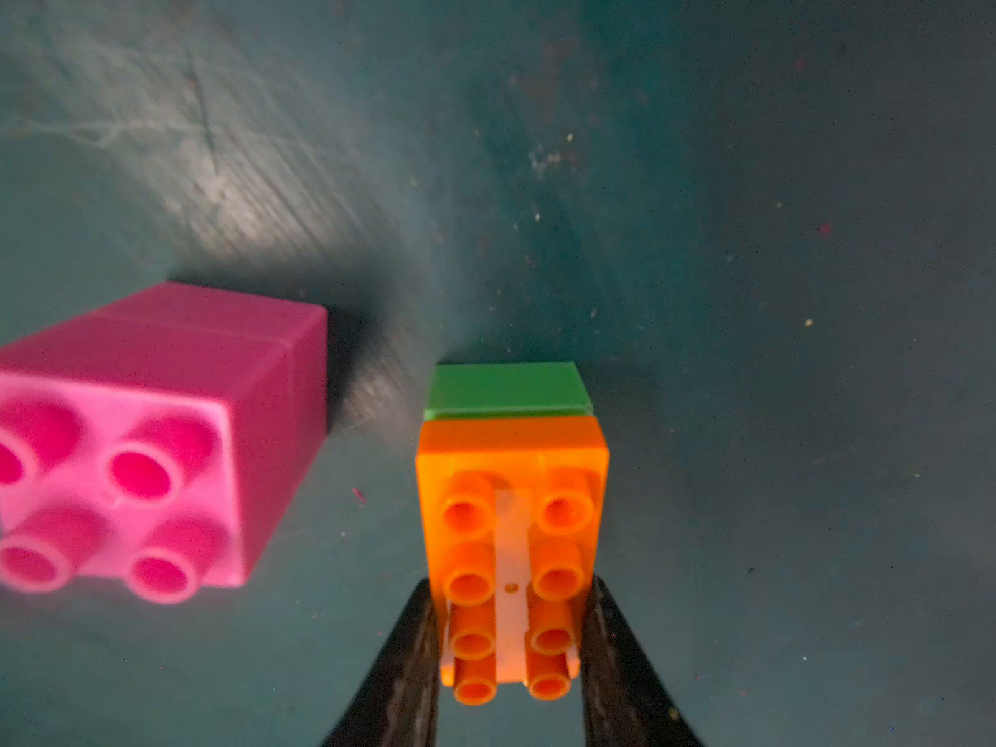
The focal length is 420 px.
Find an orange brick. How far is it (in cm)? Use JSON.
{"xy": [510, 516], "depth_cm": 7.7}
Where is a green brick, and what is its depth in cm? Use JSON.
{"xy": [507, 388], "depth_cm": 8.6}
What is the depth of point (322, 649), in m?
0.132
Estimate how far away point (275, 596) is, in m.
0.122
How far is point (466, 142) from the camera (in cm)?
8.1
